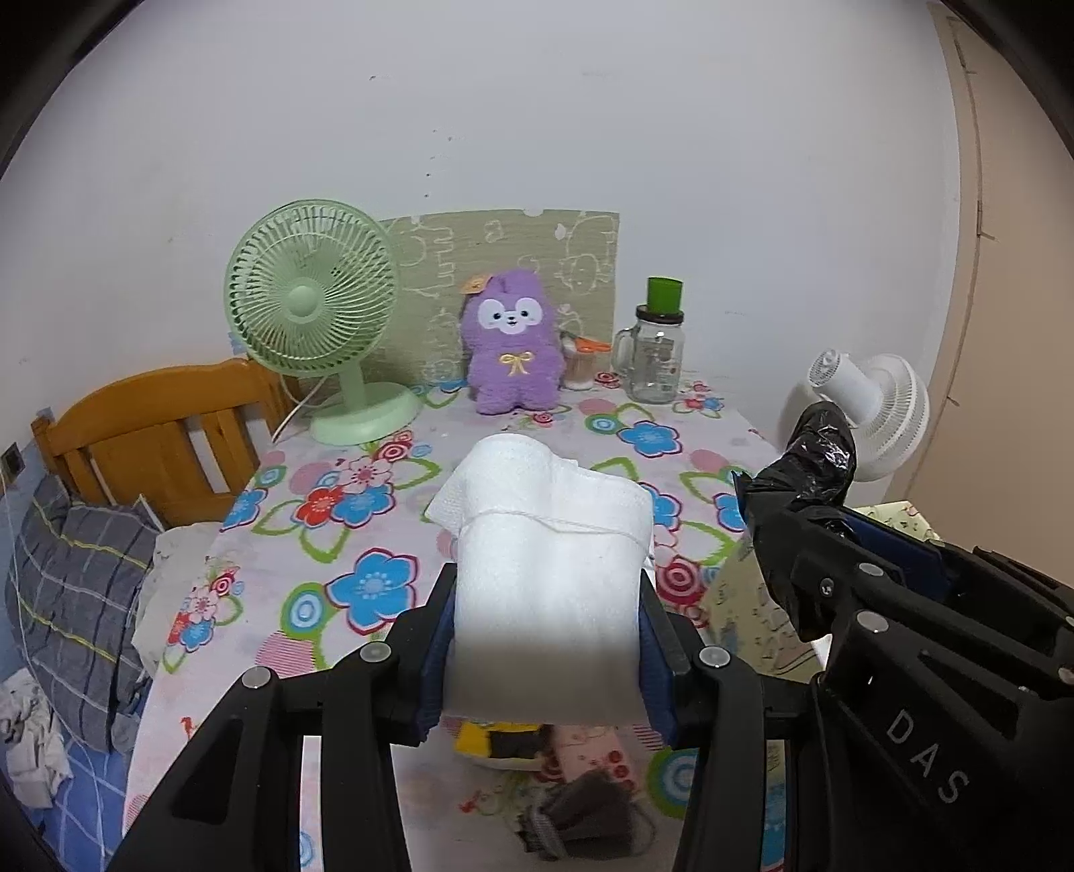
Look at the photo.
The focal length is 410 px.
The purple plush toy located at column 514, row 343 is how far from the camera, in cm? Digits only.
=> 55.2
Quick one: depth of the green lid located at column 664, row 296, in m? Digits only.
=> 0.526
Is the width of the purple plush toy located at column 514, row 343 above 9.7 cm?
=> yes
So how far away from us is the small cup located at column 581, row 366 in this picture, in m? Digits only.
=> 0.627
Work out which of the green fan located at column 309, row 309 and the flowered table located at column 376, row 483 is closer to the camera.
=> green fan
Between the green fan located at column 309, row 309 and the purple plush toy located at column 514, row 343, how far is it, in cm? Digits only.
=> 27.9
